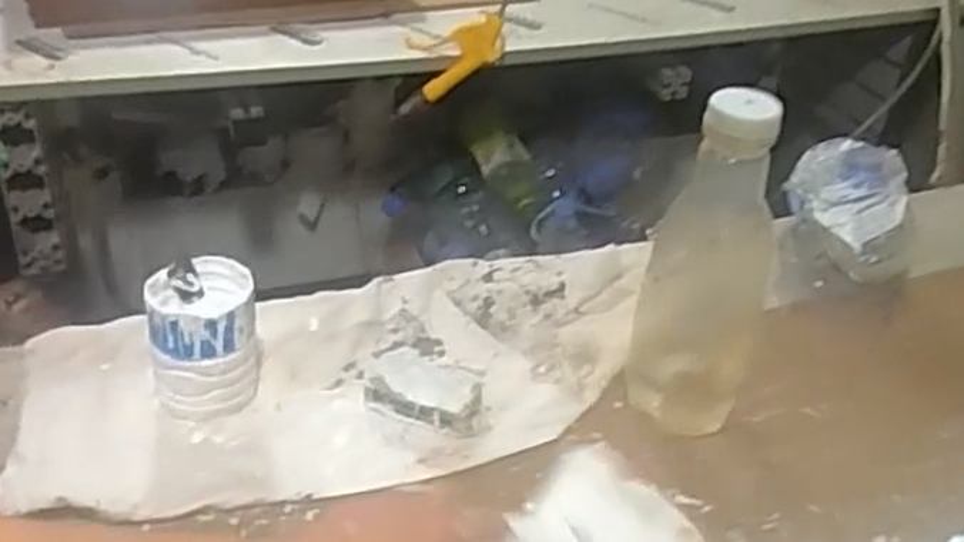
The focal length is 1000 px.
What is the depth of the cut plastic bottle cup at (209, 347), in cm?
63.9
